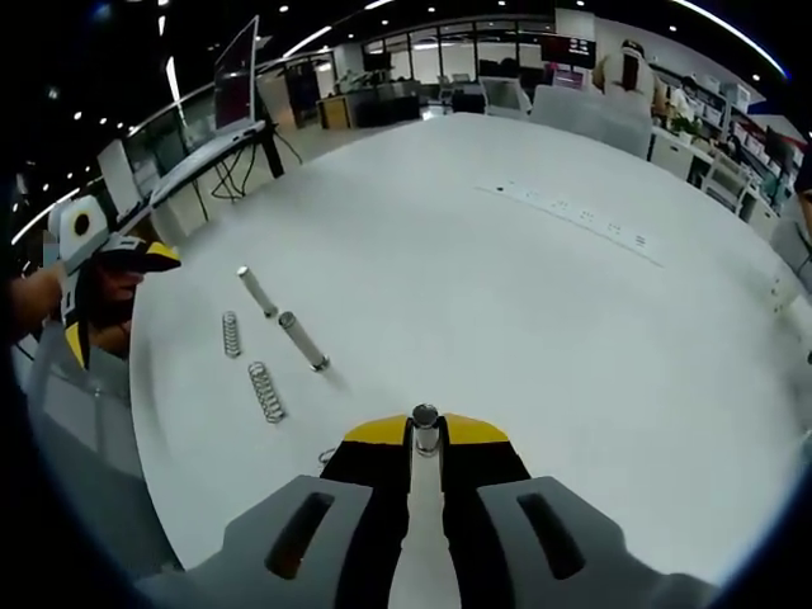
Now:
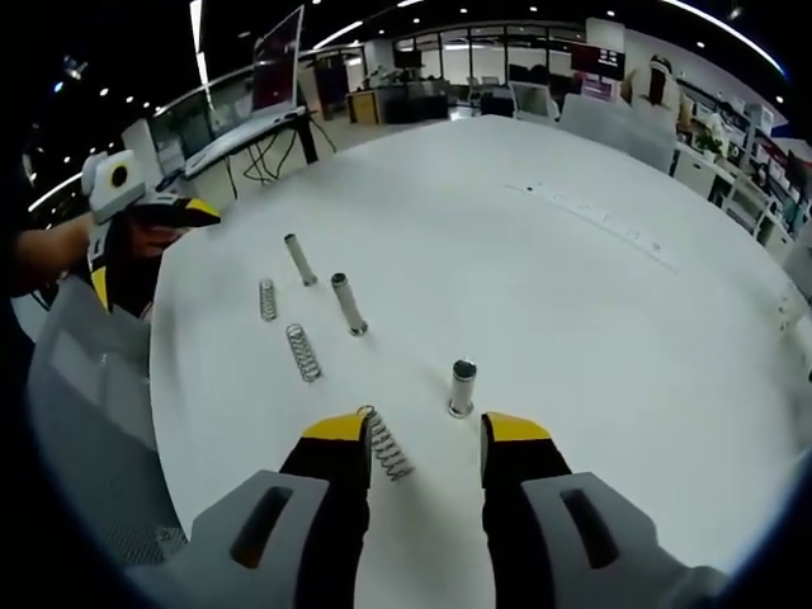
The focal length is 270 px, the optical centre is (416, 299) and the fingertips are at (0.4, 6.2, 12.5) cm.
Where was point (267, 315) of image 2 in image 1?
[231, 351]
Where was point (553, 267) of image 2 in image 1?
[529, 275]
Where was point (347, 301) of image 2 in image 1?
[302, 339]
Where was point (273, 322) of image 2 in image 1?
[237, 359]
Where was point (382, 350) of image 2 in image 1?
[345, 385]
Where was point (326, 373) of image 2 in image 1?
[290, 413]
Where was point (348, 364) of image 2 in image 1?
[311, 403]
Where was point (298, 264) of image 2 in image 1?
[257, 297]
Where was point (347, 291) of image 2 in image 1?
[299, 329]
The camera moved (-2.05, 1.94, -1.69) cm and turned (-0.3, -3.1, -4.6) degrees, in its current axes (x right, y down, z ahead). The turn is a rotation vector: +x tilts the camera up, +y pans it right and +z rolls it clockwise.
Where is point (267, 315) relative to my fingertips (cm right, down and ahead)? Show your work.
Match in image 1: (231, 351)
Lens distortion: too large to triangulate
Estimated depth: about 23.1 cm
Right of the camera: about -14.4 cm
Down from the camera: about 1.5 cm
Offset = (right, down, depth) - fingertips = (-14.4, 1.5, 23.1) - (0.4, 6.2, 12.5) = (-14.8, -4.7, 10.6) cm
Between the fingers? no
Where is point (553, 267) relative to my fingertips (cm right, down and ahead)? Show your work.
Match in image 1: (529, 275)
Lens distortion: too large to triangulate
Estimated depth: about 25.0 cm
Right of the camera: about 14.0 cm
Down from the camera: about -3.4 cm
Offset = (right, down, depth) - fingertips = (14.0, -3.4, 25.0) - (0.4, 6.2, 12.5) = (13.6, -9.6, 12.5) cm
Between the fingers? no
